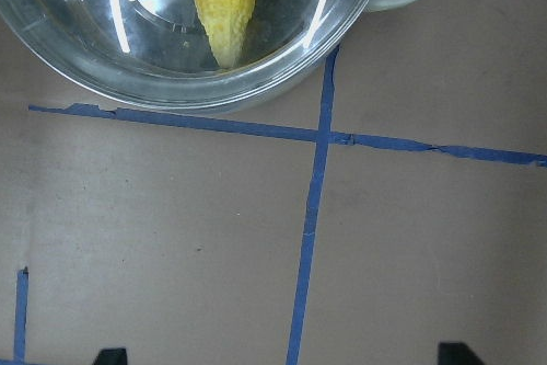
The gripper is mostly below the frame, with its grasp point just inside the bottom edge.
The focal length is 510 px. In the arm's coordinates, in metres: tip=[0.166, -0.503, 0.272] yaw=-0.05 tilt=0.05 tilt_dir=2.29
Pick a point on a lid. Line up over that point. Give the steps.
Lid: at (211, 19)
Where the gripper would land: (268, 216)
Offset right in the picture ~ -0.035 m
Offset up in the picture ~ 0.145 m
Picture right, in the arm's axes = (cos(yaw), sin(yaw)) = (cos(-0.05), sin(-0.05)) = (0.999, -0.050)
Picture up, in the arm's axes = (-sin(yaw), cos(yaw)) = (0.050, 0.999)
Move = offset right * picture right + offset up * picture up = -0.035 * (0.999, -0.050) + 0.145 * (0.050, 0.999) = (-0.028, 0.147) m
Goal = tip + move = (0.166, -0.503) + (-0.028, 0.147) = (0.138, -0.356) m
Distance to move = sqrt((-0.028)**2 + 0.147**2) = 0.150 m
Already lined up (within 0.02 m)? 0.150 >= 0.02, so no
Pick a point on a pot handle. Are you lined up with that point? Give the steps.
Pot handle: at (379, 2)
Where the gripper would land: (268, 216)
Offset right in the picture ~ 0.065 m
Offset up in the picture ~ 0.142 m
Picture right, in the arm's axes = (cos(yaw), sin(yaw)) = (cos(-0.05), sin(-0.05)) = (0.999, -0.050)
Picture up, in the arm's axes = (-sin(yaw), cos(yaw)) = (0.050, 0.999)
Move = offset right * picture right + offset up * picture up = 0.065 * (0.999, -0.050) + 0.142 * (0.050, 0.999) = (0.072, 0.139) m
Goal = tip + move = (0.166, -0.503) + (0.072, 0.139) = (0.238, -0.364) m
Distance to move = sqrt(0.072**2 + 0.139**2) = 0.157 m
Lined up (within 0.02 m)? 0.157 >= 0.02, so no
